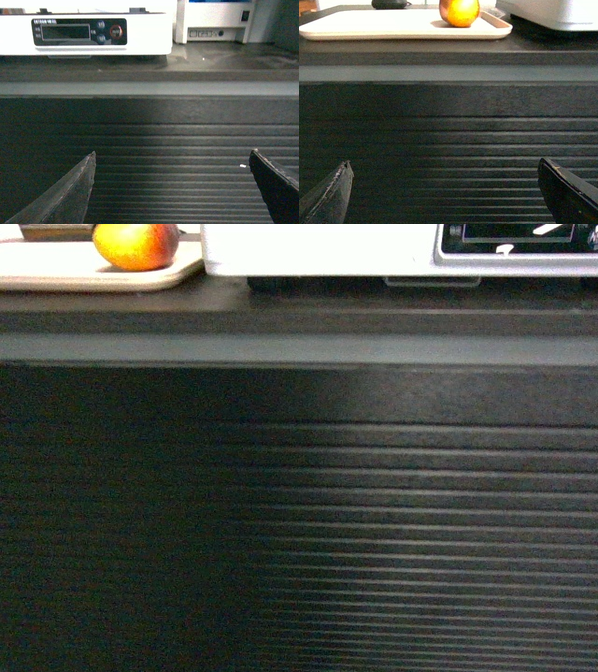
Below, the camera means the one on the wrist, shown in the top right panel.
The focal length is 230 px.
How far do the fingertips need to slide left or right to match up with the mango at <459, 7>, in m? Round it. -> For the mango at <459, 7>: 0.05 m right.
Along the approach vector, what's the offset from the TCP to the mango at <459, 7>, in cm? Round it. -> 32 cm from the fingertips.
